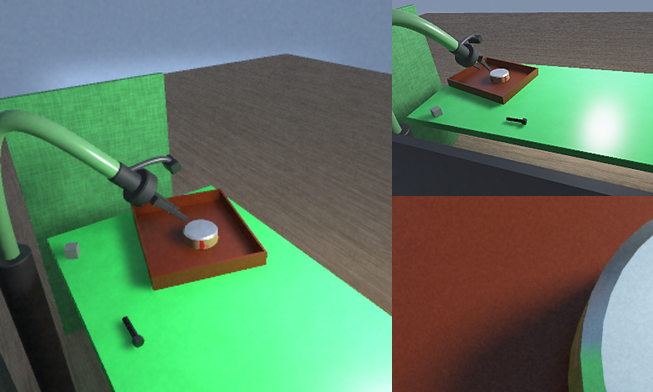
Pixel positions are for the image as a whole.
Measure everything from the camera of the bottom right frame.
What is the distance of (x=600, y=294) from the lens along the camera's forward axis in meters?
0.155

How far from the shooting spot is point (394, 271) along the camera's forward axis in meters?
0.190

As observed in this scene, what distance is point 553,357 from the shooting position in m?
0.184

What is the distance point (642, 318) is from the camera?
0.497ft
